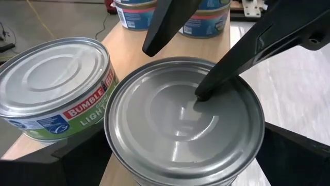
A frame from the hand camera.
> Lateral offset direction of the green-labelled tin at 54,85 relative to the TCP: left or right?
left
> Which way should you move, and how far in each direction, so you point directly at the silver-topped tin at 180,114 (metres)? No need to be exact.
left 0.00 metres, up 0.01 metres
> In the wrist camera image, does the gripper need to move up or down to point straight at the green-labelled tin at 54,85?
up
